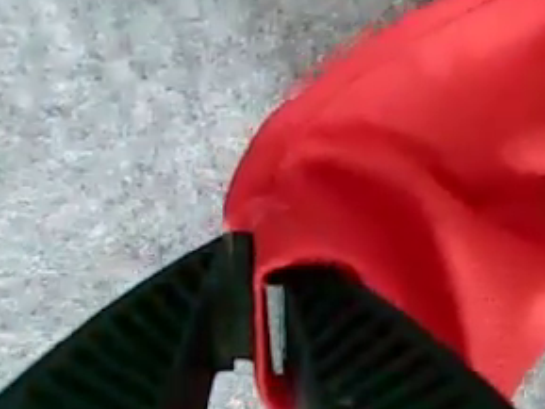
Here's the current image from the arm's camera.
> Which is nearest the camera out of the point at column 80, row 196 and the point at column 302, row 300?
The point at column 302, row 300, it seems.
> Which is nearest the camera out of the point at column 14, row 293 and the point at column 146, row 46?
The point at column 146, row 46, it seems.
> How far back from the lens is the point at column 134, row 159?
Its depth is about 0.166 m.
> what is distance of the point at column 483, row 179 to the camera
I'd say 0.156 m.
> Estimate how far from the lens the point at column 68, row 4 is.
Depth: 0.145 m.
